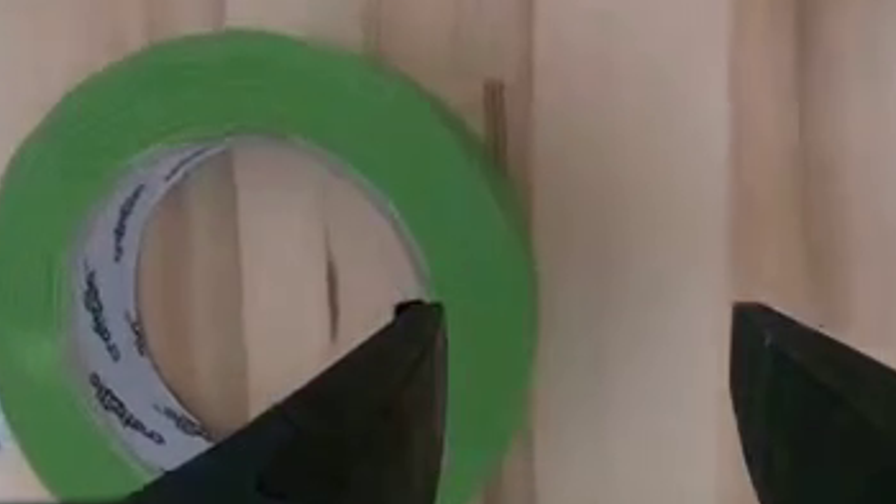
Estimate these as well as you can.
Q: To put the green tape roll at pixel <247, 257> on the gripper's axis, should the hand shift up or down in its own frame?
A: It's down in the gripper's frame.
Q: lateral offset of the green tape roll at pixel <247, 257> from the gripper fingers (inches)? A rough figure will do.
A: Maybe 3 in left.
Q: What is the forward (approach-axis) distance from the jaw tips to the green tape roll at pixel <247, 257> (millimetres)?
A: About 81 mm.
